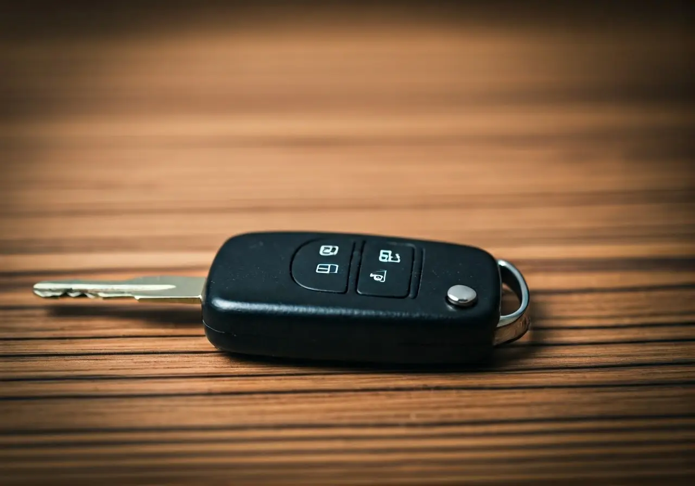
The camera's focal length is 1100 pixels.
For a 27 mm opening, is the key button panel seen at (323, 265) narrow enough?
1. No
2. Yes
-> 2
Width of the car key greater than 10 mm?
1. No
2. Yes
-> 2
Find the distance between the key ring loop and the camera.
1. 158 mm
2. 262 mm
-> 2
